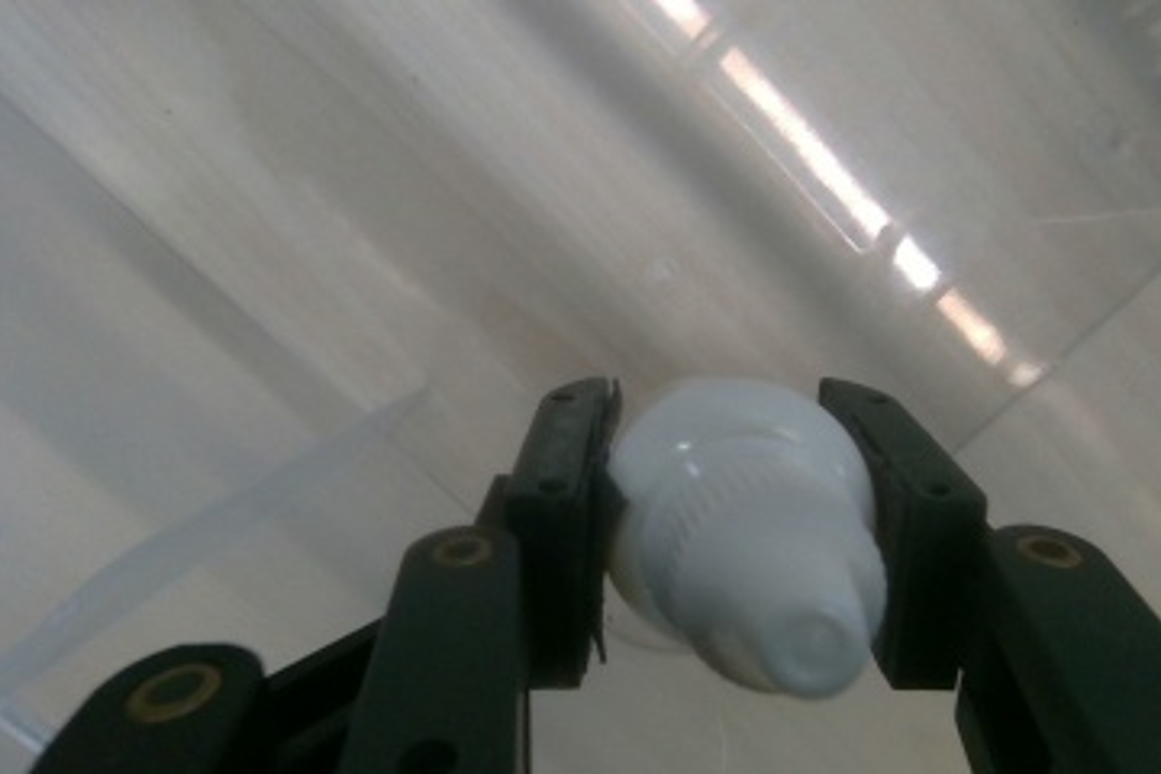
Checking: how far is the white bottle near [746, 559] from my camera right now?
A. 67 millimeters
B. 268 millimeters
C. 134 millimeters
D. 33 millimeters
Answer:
A.
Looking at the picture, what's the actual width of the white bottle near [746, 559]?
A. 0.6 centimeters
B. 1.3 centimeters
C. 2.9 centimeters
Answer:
C.
